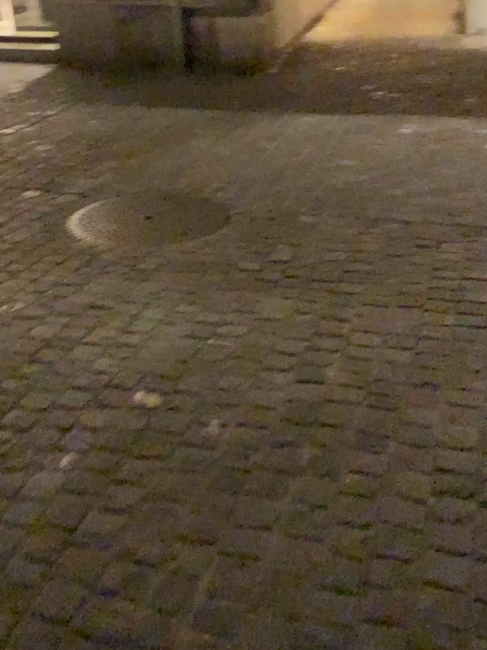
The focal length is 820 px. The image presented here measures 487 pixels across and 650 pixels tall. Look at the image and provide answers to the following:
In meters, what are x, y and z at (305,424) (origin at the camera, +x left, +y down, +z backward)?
(-0.16, 0.26, -2.19)

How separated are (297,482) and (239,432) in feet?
0.82

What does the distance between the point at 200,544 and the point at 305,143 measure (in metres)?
3.36

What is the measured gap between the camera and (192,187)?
4.13 m

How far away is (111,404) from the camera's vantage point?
7.51 feet

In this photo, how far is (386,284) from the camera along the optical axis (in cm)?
298

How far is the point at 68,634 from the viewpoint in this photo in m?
1.60

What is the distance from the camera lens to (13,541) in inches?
72.1

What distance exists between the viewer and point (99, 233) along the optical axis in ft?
11.7

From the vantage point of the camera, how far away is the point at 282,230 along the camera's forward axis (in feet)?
11.6

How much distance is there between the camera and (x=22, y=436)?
2.17 metres

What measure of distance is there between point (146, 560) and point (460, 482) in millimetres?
756

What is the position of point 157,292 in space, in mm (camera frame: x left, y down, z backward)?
(309, -119, -2971)

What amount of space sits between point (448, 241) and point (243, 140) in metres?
1.91

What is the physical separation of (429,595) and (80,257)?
6.92 ft

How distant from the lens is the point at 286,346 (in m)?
2.56

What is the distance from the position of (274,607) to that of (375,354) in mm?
1036

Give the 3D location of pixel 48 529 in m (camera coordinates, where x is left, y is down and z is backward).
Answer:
(0.43, 0.45, -1.86)
